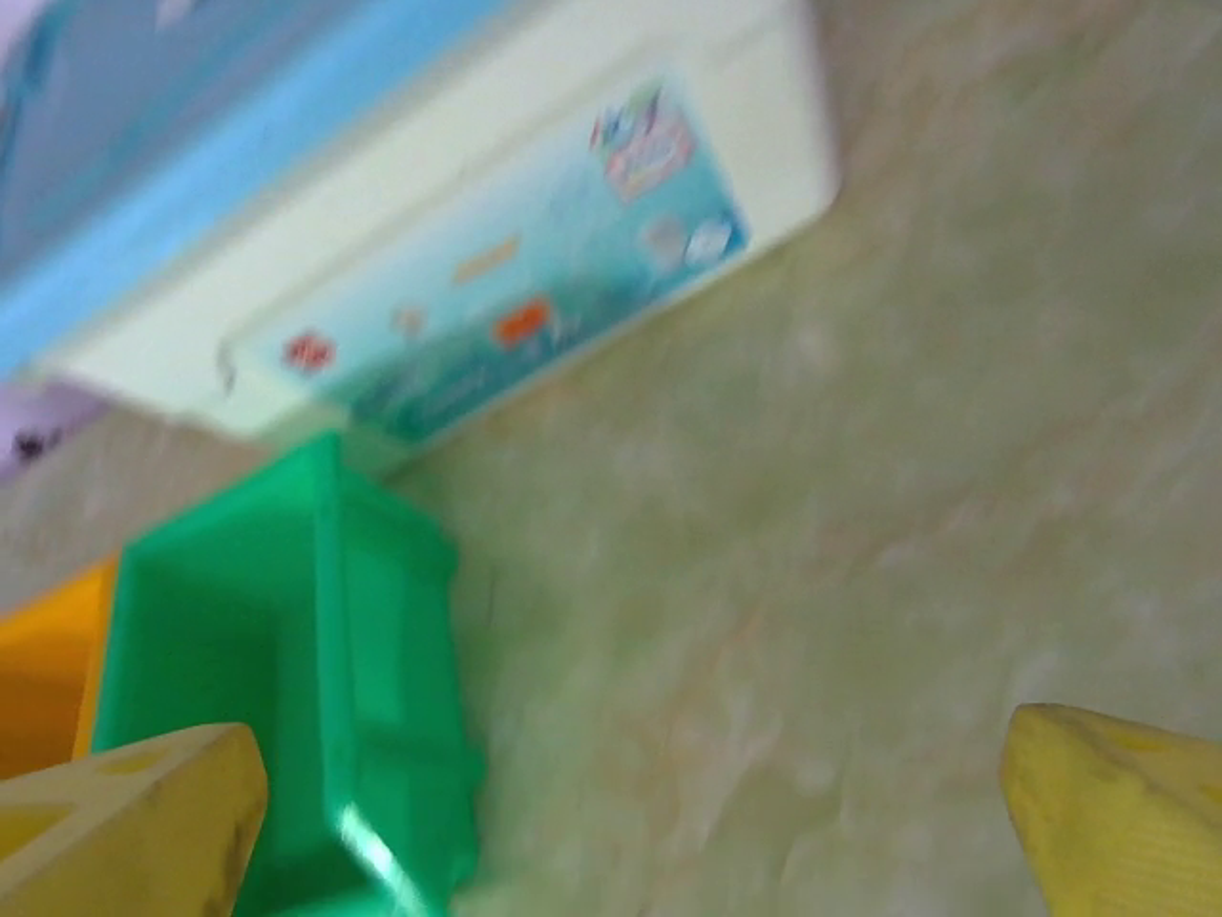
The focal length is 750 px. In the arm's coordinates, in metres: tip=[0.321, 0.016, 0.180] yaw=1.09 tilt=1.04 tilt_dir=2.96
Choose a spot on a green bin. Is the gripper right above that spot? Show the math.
Green bin: at (281, 610)
Going straight down, the gripper lands at: (883, 829)
Gap right in the image ≈ -0.267 m
Gap up in the image ≈ 0.110 m
Image right, in the arm's axes = (cos(yaw), sin(yaw)) = (cos(1.09), sin(1.09)) = (0.462, 0.887)
Image up, in the arm's axes = (-sin(yaw), cos(yaw)) = (-0.887, 0.462)
Move = gap right × image right + gap up × image up = -0.267 × (0.462, 0.887) + 0.110 × (-0.887, 0.462) = (-0.221, -0.186) m
New position = tip + move = (0.321, 0.016) + (-0.221, -0.186) = (0.100, -0.170) m
Length of the move = √((-0.221)² + (-0.186)²) = 0.289 m
Lined up (within 0.02 m)? 0.289 ≥ 0.02, so no
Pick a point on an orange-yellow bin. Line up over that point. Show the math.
Orange-yellow bin: at (52, 640)
Going straight down, the gripper lands at: (883, 829)
Gap right in the image ≈ -0.355 m
Gap up in the image ≈ 0.093 m
Image right, in the arm's axes = (cos(yaw), sin(yaw)) = (cos(1.09), sin(1.09)) = (0.462, 0.887)
Image up, in the arm's axes = (-sin(yaw), cos(yaw)) = (-0.887, 0.462)
Move = gap right × image right + gap up × image up = -0.355 × (0.462, 0.887) + 0.093 × (-0.887, 0.462) = (-0.247, -0.272) m
New position = tip + move = (0.321, 0.016) + (-0.247, -0.272) = (0.074, -0.256) m
Length of the move = √((-0.247)² + (-0.272)²) = 0.367 m
Lined up already (within 0.02 m)? 0.367 ≥ 0.02, so no
